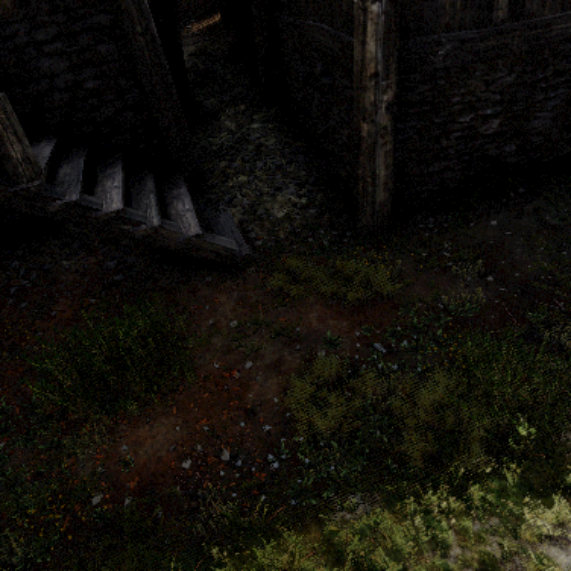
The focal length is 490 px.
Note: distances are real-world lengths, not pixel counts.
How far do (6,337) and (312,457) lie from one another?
4.74 metres

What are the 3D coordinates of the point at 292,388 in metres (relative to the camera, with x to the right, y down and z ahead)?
(0.08, 1.15, 5.50)

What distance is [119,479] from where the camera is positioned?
16.1 ft

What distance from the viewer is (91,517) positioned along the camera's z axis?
14.6 feet

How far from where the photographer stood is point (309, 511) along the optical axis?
4250mm

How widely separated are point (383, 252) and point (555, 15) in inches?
155

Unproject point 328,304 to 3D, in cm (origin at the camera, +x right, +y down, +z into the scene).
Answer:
(58, 25, 649)

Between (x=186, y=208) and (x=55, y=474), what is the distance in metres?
4.05

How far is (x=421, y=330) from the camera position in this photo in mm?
5905

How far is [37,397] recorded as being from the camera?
234 inches

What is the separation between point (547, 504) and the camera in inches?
157

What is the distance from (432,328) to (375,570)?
2894 millimetres

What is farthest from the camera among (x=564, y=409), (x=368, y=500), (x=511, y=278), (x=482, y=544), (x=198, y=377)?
(x=511, y=278)

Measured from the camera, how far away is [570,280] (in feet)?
20.3

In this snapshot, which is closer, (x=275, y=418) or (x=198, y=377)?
(x=275, y=418)

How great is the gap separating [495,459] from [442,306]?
2187mm

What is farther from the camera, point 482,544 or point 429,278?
point 429,278

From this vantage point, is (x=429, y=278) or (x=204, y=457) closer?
(x=204, y=457)

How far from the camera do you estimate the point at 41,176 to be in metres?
6.01

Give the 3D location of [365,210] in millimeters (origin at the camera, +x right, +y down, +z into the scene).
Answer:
(1178, -1114, 7151)

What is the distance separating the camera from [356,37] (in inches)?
237

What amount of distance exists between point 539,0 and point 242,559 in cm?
753

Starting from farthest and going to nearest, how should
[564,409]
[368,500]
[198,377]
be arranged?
1. [198,377]
2. [564,409]
3. [368,500]
